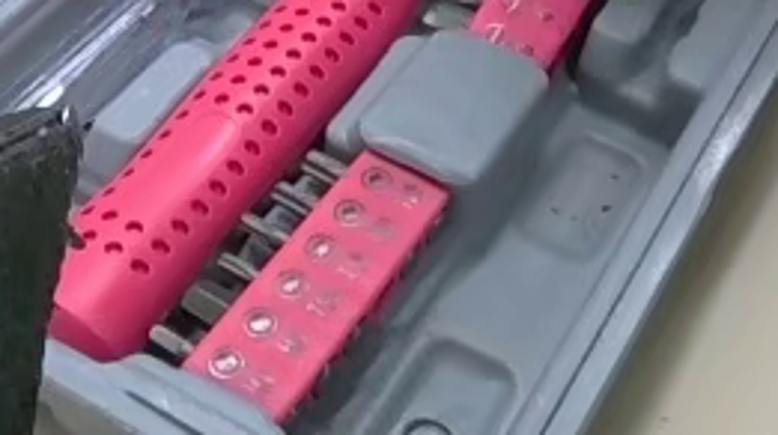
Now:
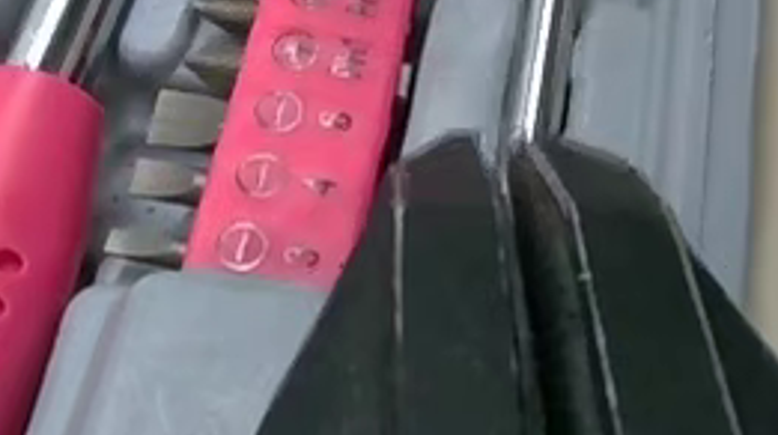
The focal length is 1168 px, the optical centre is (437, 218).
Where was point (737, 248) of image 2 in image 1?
[753, 103]
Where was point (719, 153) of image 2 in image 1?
[762, 64]
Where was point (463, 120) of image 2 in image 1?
[629, 21]
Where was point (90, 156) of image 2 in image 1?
out of view
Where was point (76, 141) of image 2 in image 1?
out of view
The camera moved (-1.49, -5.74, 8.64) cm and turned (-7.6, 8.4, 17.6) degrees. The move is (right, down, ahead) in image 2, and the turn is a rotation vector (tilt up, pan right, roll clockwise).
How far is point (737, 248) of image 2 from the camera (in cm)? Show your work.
Match in image 1: (753, 103)
Lens distortion: small
With the camera's turn undone = (753, 103) rotated by (7.6, -8.4, -17.6) degrees = (511, -114)
Shift in y = -114 - 248 = -362 px
Pixels from centre = -114 - 218 = -332 px
Depth = (focal length * move down - pixels from centre * move ahead) / shift = (1168 * (-5.74) - (-332) * 8.64) / (-362) = (-6704.32 - (-2868.48)) / (-362) = -3835.84 / (-362) = 10.6 cm
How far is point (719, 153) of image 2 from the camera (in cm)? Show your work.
Match in image 1: (762, 64)
Lens distortion: small
With the camera's turn undone = (762, 64) rotated by (7.6, -8.4, -17.6) degrees = (508, -156)
Shift in y = -156 - 153 = -309 px
Pixels from centre = -156 - 218 = -374 px
Depth = (focal length * move down - pixels from centre * move ahead) / shift = (1168 * (-5.74) - (-374) * 8.64) / (-309) = (-6704.32 - (-3231.36)) / (-309) = -3472.96 / (-309) = 11.2 cm
